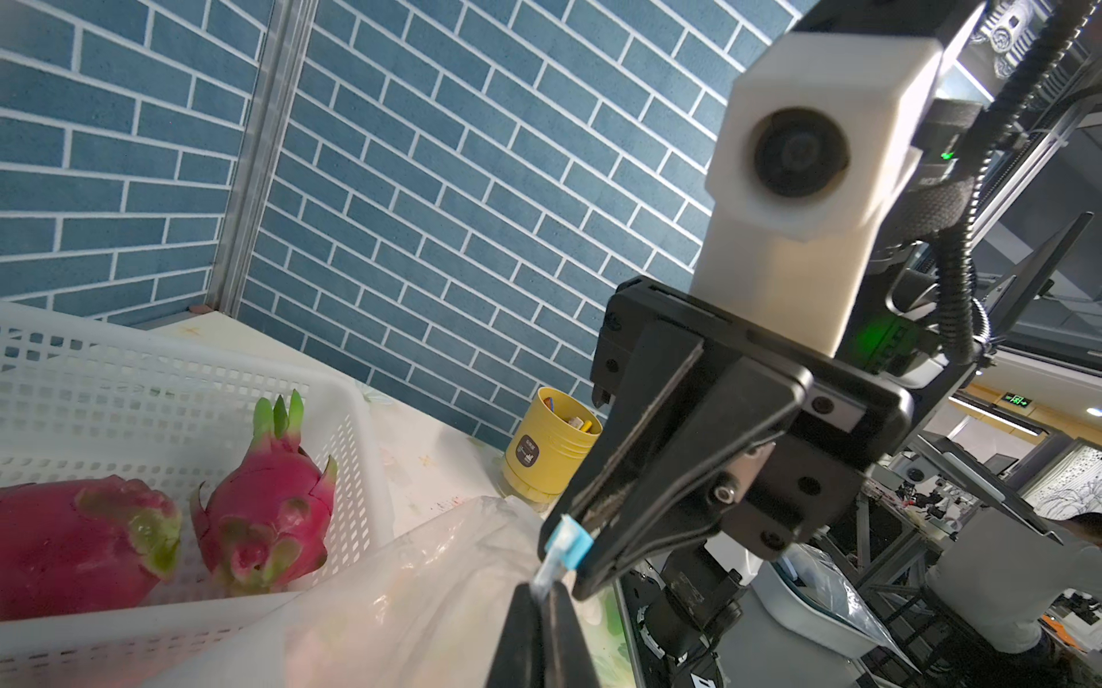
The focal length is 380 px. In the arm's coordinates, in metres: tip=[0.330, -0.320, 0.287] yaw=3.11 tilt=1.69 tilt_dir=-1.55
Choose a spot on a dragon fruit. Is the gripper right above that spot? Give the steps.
Dragon fruit: pixel (262, 524)
Going straight down, the gripper lands at: (539, 586)
Error right in the picture ~ -0.124 m
Error up in the picture ~ 0.151 m
Picture right, in the arm's axes = (cos(yaw), sin(yaw)) = (cos(3.11), sin(3.11)) = (-1.000, 0.032)
Picture up, in the arm's axes = (-sin(yaw), cos(yaw)) = (-0.032, -1.000)
Move = error right * picture right + error up * picture up = -0.124 * (-1.000, 0.032) + 0.151 * (-0.032, -1.000) = (0.119, -0.155) m
Goal = tip + move = (0.330, -0.320) + (0.119, -0.155) = (0.449, -0.475) m
Length of the move = sqrt(0.119**2 + (-0.155)**2) = 0.195 m
Lined up (within 0.02 m)? 0.195 >= 0.02, so no
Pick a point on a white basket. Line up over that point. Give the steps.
White basket: pixel (124, 402)
Going straight down, the gripper lands at: (539, 586)
Error right in the picture ~ -0.294 m
Error up in the picture ~ 0.235 m
Picture right, in the arm's axes = (cos(yaw), sin(yaw)) = (cos(3.11), sin(3.11)) = (-1.000, 0.032)
Picture up, in the arm's axes = (-sin(yaw), cos(yaw)) = (-0.032, -1.000)
Move = error right * picture right + error up * picture up = -0.294 * (-1.000, 0.032) + 0.235 * (-0.032, -1.000) = (0.286, -0.244) m
Goal = tip + move = (0.330, -0.320) + (0.286, -0.244) = (0.616, -0.564) m
Length of the move = sqrt(0.286**2 + (-0.244)**2) = 0.376 m
Lined up already (within 0.02 m)? 0.376 >= 0.02, so no
